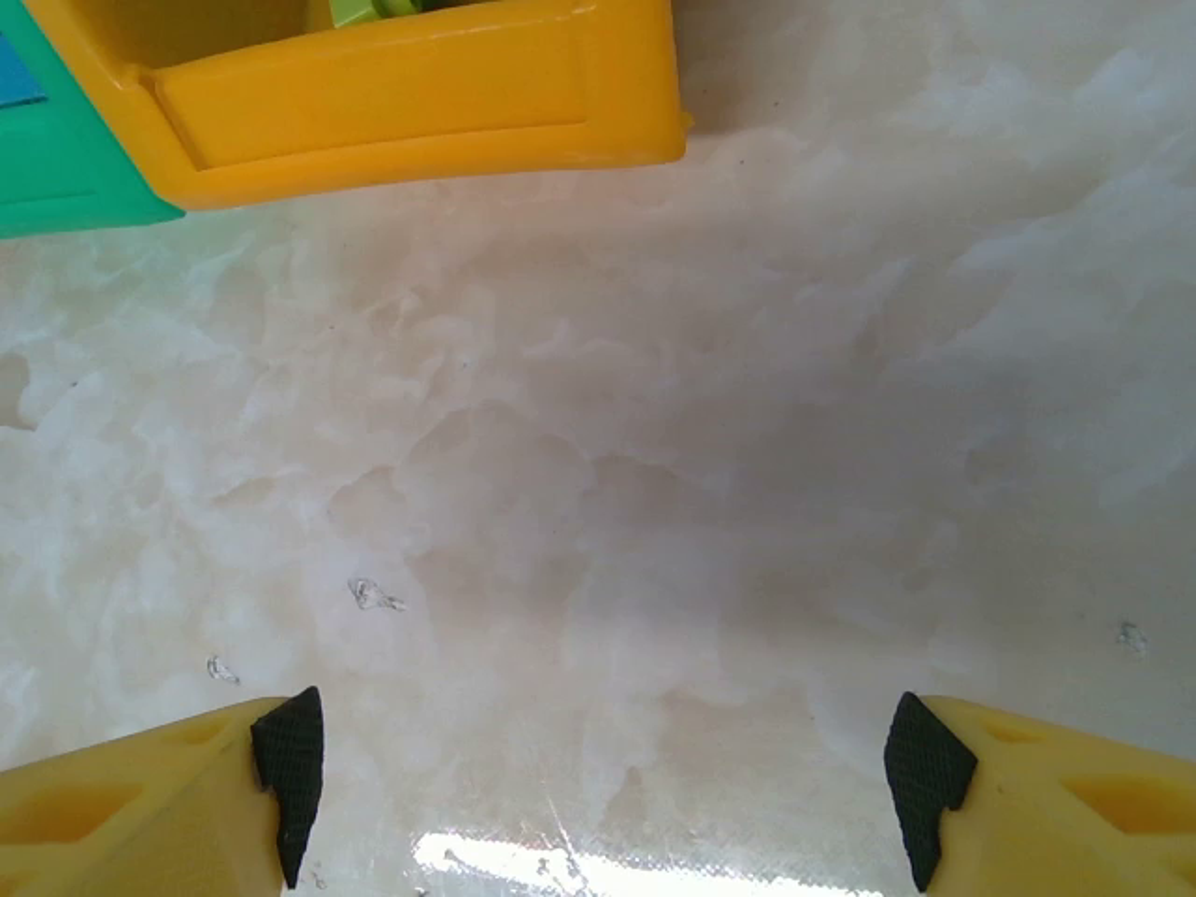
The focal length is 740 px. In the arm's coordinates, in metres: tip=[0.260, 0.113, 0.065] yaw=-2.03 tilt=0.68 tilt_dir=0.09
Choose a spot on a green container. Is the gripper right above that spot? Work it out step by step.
Green container: pixel (68, 178)
Where the gripper would land: (711, 664)
Gap right in the picture ≈ -0.139 m
Gap up in the picture ≈ 0.108 m
Picture right, in the arm's axes = (cos(yaw), sin(yaw)) = (cos(-2.03), sin(-2.03)) = (-0.443, -0.896)
Picture up, in the arm's axes = (-sin(yaw), cos(yaw)) = (0.896, -0.443)
Move = gap right · picture right + gap up · picture up = -0.139 · (-0.443, -0.896) + 0.108 · (0.896, -0.443) = (0.158, 0.077) m
New position = tip + move = (0.260, 0.113) + (0.158, 0.077) = (0.418, 0.190) m
Distance to move = √(0.158² + 0.077²) = 0.176 m
Lined up (within 0.02 m)? 0.176 ≥ 0.02, so no
